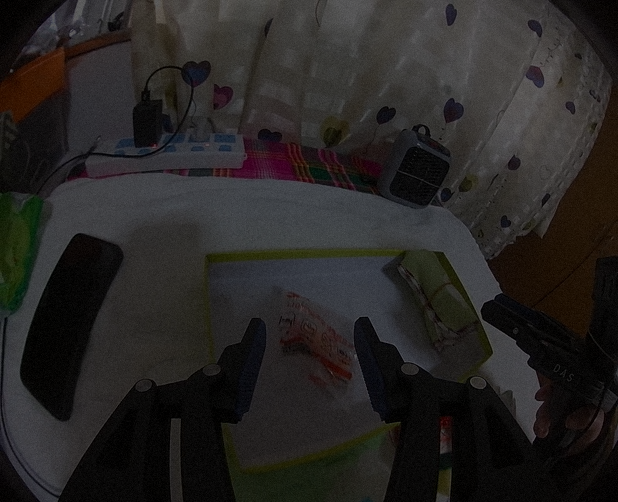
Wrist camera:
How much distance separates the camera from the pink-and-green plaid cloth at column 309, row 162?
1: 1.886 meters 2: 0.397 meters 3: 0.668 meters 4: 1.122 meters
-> 2
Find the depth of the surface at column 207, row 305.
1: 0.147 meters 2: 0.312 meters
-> 1
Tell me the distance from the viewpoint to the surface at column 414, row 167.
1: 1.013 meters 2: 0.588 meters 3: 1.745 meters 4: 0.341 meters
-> 4
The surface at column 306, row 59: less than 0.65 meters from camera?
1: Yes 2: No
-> 1
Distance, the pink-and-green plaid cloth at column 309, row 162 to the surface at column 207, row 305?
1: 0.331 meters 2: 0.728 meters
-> 1
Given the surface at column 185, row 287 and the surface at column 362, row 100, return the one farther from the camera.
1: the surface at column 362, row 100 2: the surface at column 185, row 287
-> 1
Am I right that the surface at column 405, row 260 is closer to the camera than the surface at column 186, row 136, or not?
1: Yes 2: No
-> 1
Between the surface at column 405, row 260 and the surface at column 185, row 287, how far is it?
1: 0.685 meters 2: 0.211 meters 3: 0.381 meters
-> 2
